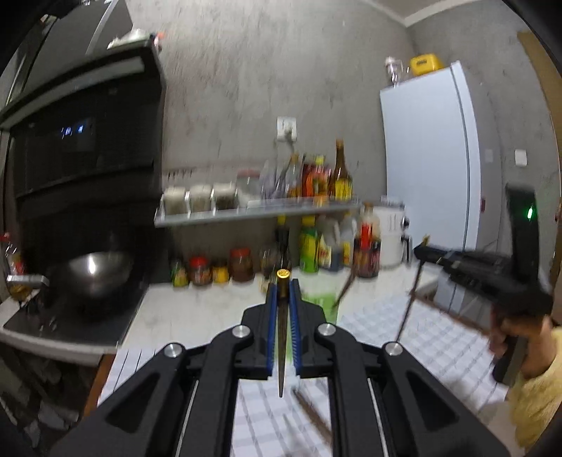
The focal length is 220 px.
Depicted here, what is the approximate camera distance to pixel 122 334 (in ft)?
1.45

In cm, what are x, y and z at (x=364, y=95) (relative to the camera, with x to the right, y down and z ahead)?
(44.7, -75.5, 91.2)

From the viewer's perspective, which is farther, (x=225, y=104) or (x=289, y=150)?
(x=289, y=150)

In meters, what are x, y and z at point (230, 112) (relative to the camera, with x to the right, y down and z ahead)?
(-0.203, -0.502, 0.753)

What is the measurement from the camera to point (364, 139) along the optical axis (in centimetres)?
96.5

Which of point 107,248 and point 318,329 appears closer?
point 318,329

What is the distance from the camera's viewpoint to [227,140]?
2.552 feet

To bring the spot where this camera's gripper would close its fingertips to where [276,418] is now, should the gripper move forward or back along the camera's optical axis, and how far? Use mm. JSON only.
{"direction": "forward", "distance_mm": 141}

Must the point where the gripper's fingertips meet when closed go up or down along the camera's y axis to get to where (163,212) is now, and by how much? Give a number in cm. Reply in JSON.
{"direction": "up", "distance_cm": 12.1}

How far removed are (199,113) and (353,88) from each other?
0.77 m

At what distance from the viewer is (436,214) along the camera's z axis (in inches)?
30.00

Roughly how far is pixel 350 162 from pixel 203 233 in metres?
0.74

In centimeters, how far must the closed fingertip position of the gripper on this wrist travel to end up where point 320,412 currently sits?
31.3

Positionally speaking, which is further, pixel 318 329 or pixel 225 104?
pixel 225 104

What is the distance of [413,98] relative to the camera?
2.399ft

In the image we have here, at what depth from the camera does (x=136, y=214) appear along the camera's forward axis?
2.275 feet

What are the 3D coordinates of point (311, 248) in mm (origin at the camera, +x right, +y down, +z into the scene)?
(127, 48, 880)

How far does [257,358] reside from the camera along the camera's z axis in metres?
0.07

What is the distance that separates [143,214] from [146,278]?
0.881 ft

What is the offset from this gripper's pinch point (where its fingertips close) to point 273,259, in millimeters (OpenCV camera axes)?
(-28, 55, 734)

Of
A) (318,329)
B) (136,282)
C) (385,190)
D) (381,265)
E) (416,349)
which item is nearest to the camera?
(318,329)

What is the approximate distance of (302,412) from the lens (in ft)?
0.92

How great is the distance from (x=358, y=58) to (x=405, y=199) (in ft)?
2.75

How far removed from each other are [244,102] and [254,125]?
11.3 cm

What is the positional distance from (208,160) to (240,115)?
0.742 feet

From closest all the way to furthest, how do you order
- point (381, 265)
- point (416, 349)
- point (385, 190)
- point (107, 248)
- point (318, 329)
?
point (318, 329)
point (416, 349)
point (107, 248)
point (381, 265)
point (385, 190)

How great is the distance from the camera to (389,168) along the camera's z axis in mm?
994
